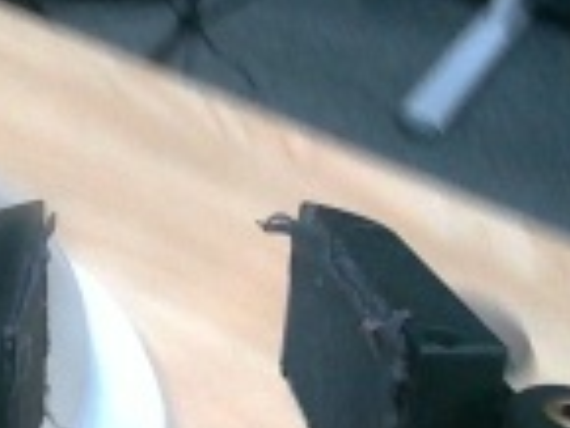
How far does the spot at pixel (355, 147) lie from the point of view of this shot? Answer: ~1.44 m
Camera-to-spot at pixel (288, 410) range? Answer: ~0.34 m
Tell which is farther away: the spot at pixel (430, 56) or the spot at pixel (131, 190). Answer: the spot at pixel (430, 56)
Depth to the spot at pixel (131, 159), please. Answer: ~0.43 m
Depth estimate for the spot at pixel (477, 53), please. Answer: ~1.61 m
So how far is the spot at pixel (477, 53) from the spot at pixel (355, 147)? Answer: ~0.32 m
